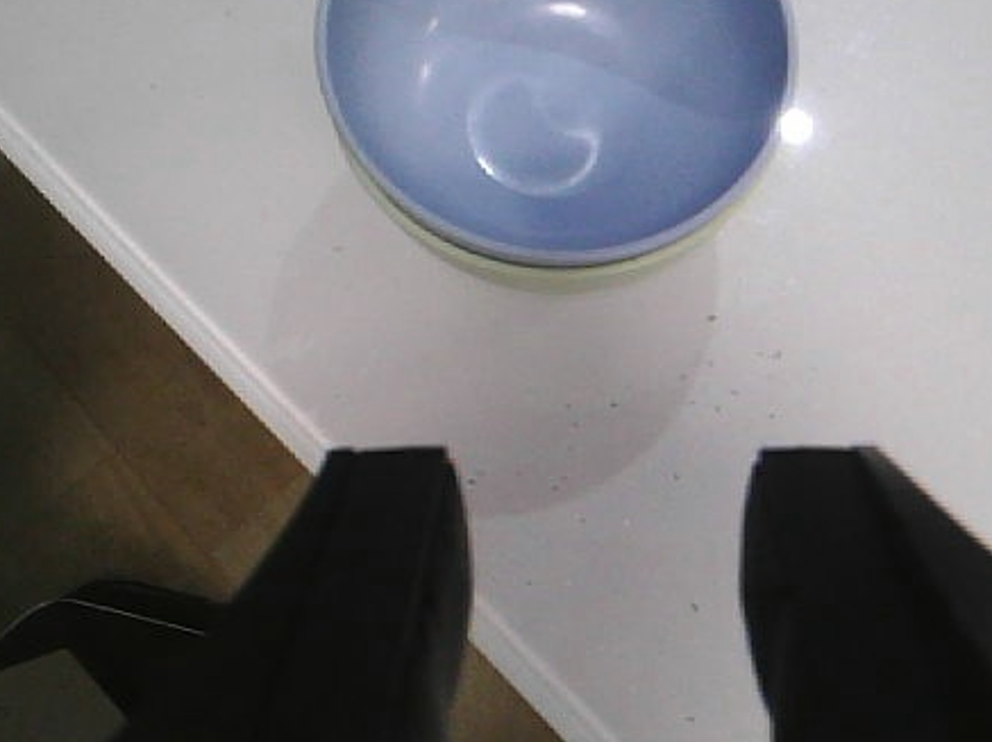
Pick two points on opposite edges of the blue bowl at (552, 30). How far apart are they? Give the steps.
Actual size ≈ 13.3 cm
Opposite edges: (318, 53), (788, 53)
Size in pixels = 788 − 318 = 470 px
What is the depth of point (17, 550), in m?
1.03
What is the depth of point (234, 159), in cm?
37.7
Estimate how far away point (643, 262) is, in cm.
30.3
